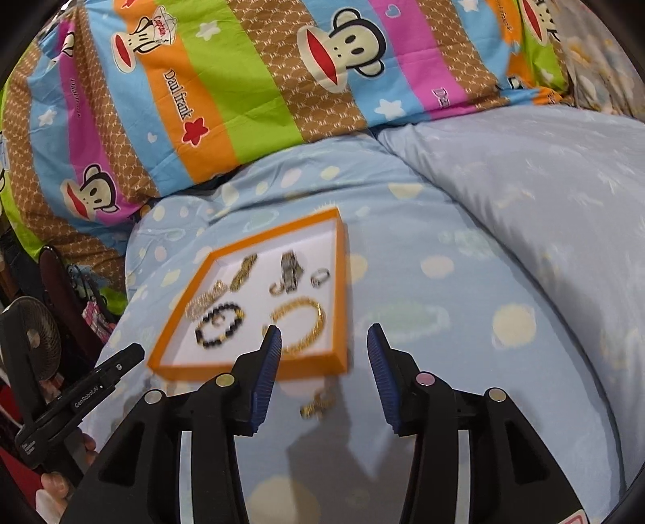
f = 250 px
Operator: Which is further off, the spot at pixel x=210, y=278 or the spot at pixel x=383, y=74?
Robot: spot at pixel x=383, y=74
Operator: Between the spot at pixel x=186, y=158 and the spot at pixel x=380, y=305, which is nearer the lens?
Robot: spot at pixel x=380, y=305
Operator: How far is the spot at pixel x=324, y=358 from me, looking through this camera (cm)? Number only.
Robot: 15.0
Operator: Is the spot at pixel x=386, y=379 located more distant from the camera compared to the spot at pixel x=224, y=288?
Robot: No
Operator: Give an estimate of the distance between the spot at pixel x=383, y=74 and the spot at pixel x=210, y=278. [cm] Number only.
Robot: 54.9
